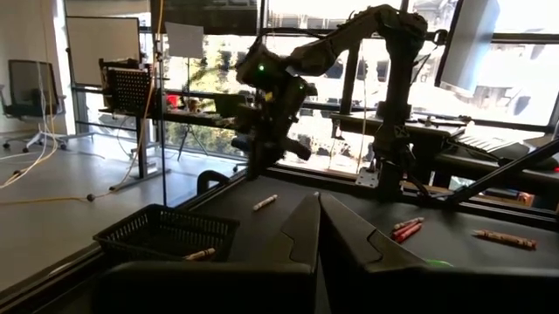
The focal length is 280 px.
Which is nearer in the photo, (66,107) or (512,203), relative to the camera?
(512,203)

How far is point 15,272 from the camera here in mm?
1563

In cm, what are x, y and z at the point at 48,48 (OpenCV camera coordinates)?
(-288.7, -137.9, 345.8)

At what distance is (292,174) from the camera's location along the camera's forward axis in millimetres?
774

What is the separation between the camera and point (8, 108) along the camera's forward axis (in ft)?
11.206

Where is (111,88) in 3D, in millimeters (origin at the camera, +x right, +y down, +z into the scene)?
(-1395, -584, 2292)

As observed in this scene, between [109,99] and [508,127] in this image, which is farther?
[508,127]

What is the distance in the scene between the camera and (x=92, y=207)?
7.607 ft

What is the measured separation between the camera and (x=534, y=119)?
270.0cm

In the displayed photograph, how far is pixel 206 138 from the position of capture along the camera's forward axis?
11.932ft

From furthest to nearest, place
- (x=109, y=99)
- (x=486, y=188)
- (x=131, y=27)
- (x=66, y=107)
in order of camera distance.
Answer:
(x=66, y=107)
(x=131, y=27)
(x=109, y=99)
(x=486, y=188)

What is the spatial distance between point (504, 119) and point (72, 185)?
427.0cm

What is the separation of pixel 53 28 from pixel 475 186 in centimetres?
459.0

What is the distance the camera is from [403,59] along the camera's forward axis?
0.597m

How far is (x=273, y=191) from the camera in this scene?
680 millimetres

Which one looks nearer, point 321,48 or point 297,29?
point 321,48

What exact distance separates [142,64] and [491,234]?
2350 millimetres

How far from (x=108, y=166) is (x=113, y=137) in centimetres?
60.5

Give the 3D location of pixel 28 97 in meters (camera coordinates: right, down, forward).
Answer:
(-3.071, -0.759, 3.387)

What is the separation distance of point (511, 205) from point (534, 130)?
2.804 m

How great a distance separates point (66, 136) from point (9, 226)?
2.040 m

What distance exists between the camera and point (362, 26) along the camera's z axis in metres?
0.538

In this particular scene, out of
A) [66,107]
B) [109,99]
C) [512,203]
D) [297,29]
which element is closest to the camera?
[512,203]
